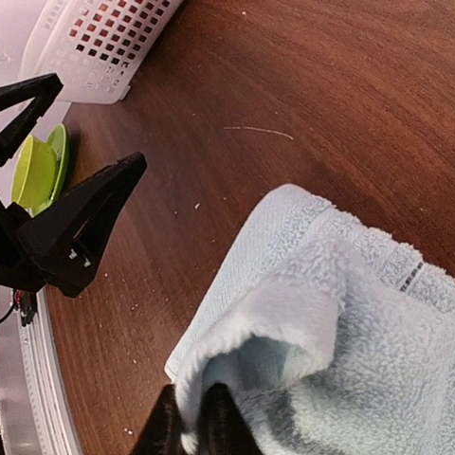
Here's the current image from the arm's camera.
To reach the light-blue towel at (347, 346) from the image centre, should the gripper move away from or towards the image's right edge?
1: away from
2: towards
2
In an upside-down mirrored copy of this picture, flipped only top to bottom, which half holds the part of the white perforated basket at (92, 42): left or right?
1: right
2: left
2
